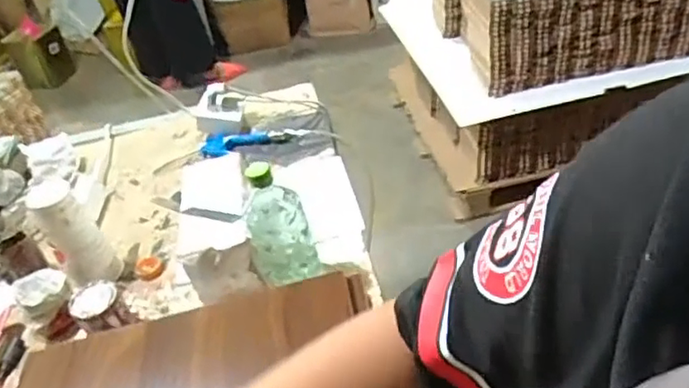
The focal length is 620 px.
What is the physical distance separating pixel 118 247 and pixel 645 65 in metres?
1.787

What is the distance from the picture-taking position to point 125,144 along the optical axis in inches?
54.17

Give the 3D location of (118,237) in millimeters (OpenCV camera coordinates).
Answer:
(-401, 77, 1097)

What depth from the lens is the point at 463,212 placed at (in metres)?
2.235

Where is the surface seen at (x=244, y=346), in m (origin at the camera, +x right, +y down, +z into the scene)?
(-0.098, 0.149, 0.606)

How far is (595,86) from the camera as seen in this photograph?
6.784ft

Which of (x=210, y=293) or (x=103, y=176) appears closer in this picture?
(x=210, y=293)

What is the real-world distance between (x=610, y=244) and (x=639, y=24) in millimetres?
2093

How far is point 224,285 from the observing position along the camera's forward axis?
836mm

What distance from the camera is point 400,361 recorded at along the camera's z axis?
401mm

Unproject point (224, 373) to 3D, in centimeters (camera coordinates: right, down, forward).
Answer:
(-11.6, 17.4, 60.0)

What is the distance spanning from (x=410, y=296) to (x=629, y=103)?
77.53 inches

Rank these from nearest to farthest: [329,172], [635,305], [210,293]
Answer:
[635,305] → [210,293] → [329,172]

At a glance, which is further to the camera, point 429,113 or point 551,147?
point 429,113

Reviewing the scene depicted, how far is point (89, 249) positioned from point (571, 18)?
1669mm

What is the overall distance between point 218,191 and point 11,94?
1.828 m

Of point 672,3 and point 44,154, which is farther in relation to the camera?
point 672,3

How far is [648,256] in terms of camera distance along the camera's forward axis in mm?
186

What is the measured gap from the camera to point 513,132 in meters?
2.040

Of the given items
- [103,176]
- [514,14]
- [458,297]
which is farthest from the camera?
[514,14]

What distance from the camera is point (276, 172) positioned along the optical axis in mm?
1120

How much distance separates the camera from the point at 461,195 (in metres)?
2.250

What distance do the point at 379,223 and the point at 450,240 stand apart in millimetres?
353
